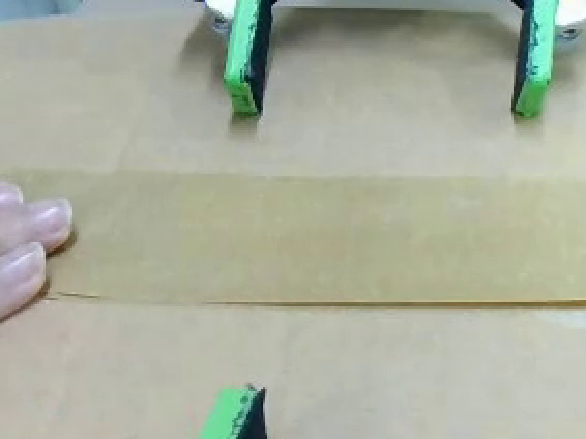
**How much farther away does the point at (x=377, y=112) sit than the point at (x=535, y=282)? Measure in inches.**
About 2.1 in.

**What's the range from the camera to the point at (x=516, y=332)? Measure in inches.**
About 6.6 in.

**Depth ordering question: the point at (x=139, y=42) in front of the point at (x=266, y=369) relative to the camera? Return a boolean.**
False

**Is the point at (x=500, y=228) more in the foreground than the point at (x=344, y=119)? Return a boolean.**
True

